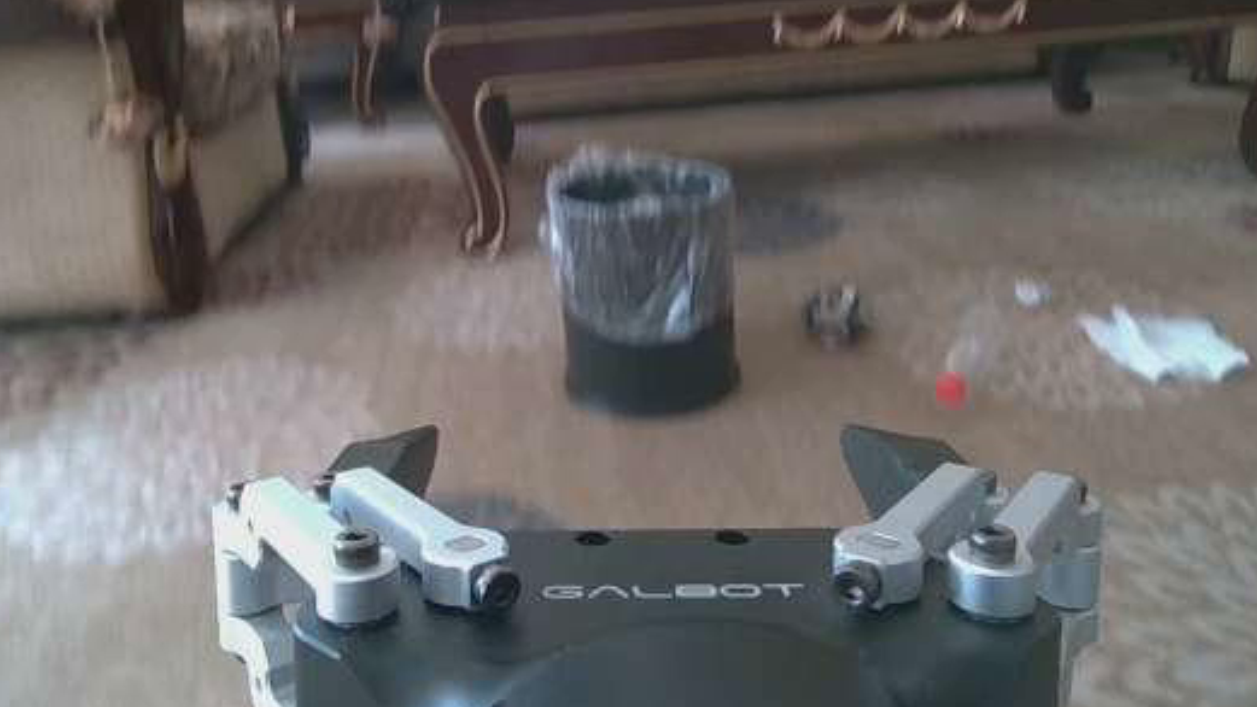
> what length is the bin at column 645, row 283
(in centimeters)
Best guess, 33.4 cm.
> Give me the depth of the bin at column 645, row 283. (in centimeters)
That's 107.9 cm.
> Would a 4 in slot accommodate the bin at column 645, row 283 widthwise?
No.
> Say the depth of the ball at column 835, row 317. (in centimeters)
Looks like 126.2 cm.
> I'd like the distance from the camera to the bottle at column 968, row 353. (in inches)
Roughly 45.0 in from the viewpoint.
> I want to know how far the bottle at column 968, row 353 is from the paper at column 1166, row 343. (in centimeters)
Straight line: 26.9 cm.
